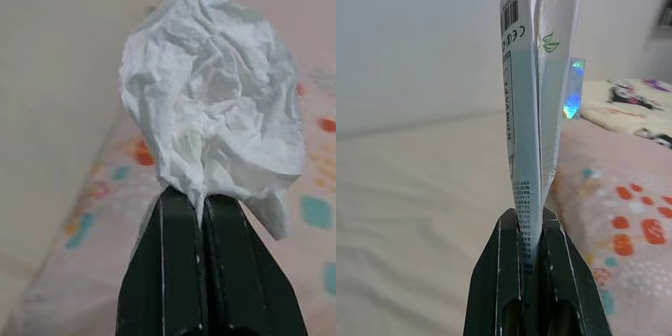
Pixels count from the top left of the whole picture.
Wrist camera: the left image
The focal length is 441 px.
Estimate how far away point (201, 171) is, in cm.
10.5
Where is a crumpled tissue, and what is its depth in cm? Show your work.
Position in the image: (215, 101)
Edges: (120, 74), (303, 131)
Span in pixels = √((303 - 120)² + (131 - 74)²) = 192 px
Real span ≈ 5.3 cm
Distance = focal length × real span / span in pixels = 441 × 5.3 / 192 = 12.2 cm
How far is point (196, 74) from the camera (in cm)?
12.1
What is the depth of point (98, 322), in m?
0.311
